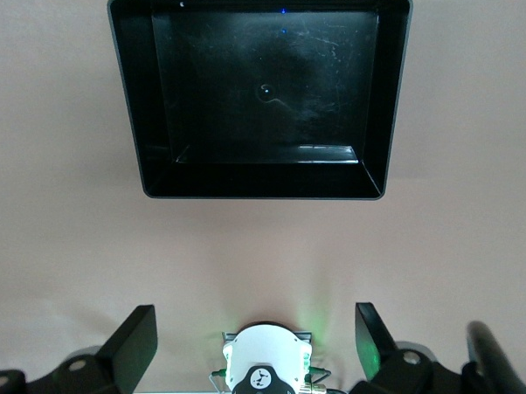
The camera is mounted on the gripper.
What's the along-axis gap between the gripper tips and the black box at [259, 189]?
314mm more.

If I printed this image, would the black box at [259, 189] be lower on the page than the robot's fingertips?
No.

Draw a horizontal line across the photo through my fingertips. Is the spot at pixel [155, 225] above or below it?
In the photo, the spot at pixel [155, 225] is above the fingertips.

